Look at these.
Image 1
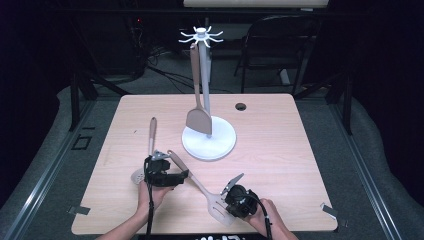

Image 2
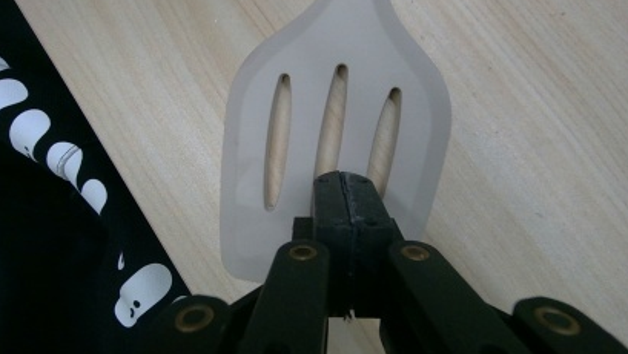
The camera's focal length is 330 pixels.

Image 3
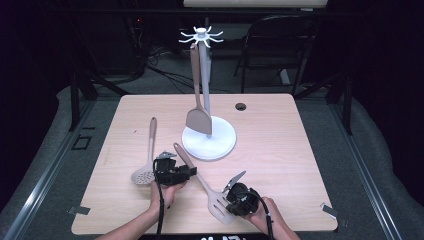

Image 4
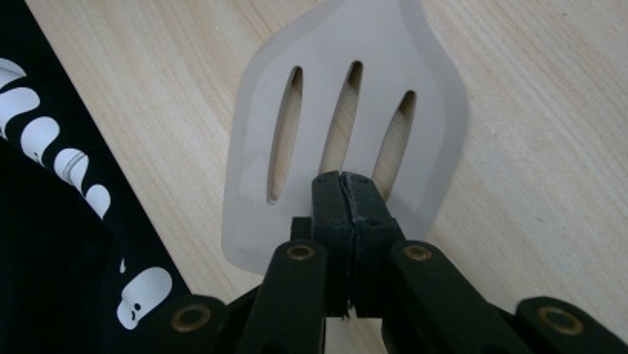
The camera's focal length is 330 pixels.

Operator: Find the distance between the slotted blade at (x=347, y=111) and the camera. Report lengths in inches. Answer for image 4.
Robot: about 4.7 inches
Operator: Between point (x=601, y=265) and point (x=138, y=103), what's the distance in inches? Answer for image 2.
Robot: about 6.6 inches
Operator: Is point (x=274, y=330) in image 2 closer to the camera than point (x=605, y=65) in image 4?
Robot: yep
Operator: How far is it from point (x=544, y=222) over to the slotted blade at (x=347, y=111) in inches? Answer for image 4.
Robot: about 2.9 inches
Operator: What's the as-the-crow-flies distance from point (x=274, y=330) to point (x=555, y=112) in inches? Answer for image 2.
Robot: about 4.6 inches
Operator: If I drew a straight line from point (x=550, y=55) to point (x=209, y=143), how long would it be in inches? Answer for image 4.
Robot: about 4.8 inches
